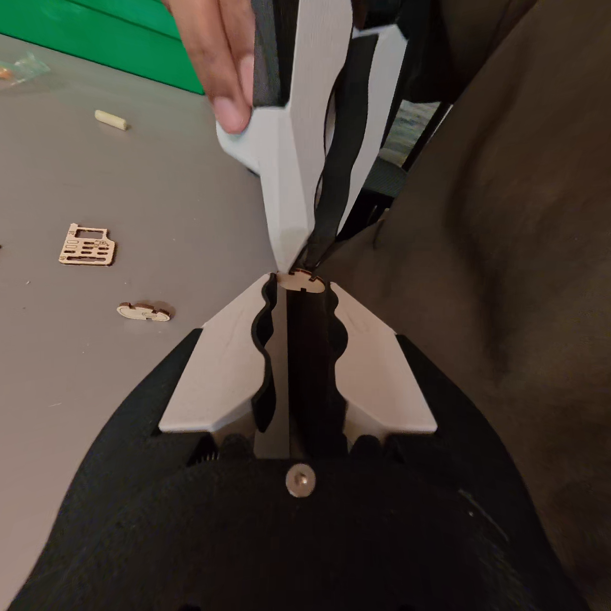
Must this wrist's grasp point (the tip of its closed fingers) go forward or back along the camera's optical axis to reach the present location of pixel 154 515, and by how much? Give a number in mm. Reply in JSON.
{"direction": "back", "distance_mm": 107}

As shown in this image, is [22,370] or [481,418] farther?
[22,370]

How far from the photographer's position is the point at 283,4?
0.07 m

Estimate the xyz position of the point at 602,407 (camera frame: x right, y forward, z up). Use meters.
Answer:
(0.115, 0.099, -0.040)

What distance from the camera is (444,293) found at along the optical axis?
167mm

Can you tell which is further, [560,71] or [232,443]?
[560,71]

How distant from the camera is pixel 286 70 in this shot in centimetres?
7.3

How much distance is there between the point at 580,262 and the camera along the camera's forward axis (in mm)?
110

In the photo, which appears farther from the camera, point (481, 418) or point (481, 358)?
point (481, 358)

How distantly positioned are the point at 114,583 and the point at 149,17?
46.1 cm

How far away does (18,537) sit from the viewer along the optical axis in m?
0.10

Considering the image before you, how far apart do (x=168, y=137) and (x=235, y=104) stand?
9.68 inches

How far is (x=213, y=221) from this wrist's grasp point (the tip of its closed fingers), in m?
0.13

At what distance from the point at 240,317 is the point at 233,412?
0.04m

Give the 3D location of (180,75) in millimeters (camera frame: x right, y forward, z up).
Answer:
(-161, 331, 298)

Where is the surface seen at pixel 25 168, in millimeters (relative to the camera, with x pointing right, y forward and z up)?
(-221, 203, 108)

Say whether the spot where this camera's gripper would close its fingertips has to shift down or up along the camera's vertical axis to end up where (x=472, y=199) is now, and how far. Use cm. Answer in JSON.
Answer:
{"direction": "up", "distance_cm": 5.4}

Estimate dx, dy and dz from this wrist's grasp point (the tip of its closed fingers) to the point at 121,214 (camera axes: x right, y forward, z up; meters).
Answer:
(-0.149, 0.055, 0.059)

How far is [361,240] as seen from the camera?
26.7 centimetres

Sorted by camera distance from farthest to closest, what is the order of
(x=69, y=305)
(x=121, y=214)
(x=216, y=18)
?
(x=121, y=214) > (x=69, y=305) > (x=216, y=18)

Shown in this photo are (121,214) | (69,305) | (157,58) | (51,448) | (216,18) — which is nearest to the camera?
(216,18)

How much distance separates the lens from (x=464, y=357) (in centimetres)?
14.7

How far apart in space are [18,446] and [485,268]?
254mm

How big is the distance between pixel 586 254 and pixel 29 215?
32.8cm

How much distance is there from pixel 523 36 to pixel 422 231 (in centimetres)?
12.8

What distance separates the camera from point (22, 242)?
171mm

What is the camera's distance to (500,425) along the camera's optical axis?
12.7cm
